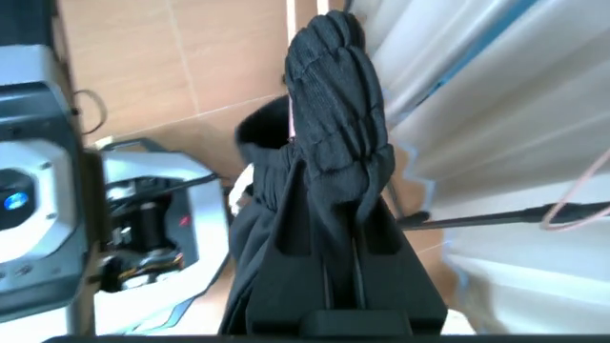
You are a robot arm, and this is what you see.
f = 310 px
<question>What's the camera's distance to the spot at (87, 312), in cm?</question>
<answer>The spot at (87, 312) sits about 32.7 cm away.</answer>
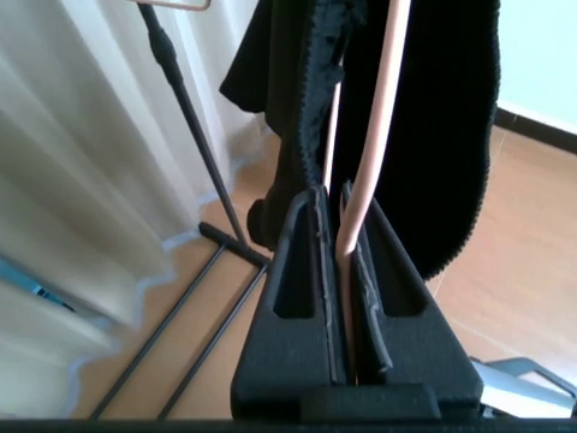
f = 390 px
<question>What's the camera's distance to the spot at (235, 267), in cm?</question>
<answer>The spot at (235, 267) sits about 127.6 cm away.</answer>
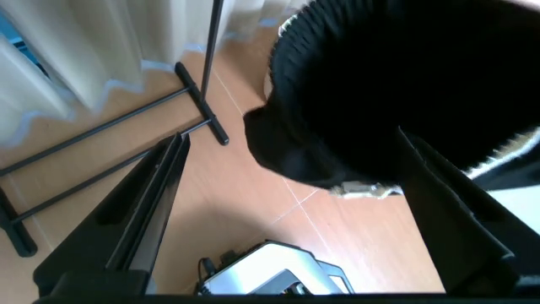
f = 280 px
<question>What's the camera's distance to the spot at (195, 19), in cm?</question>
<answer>The spot at (195, 19) sits about 100.6 cm away.</answer>
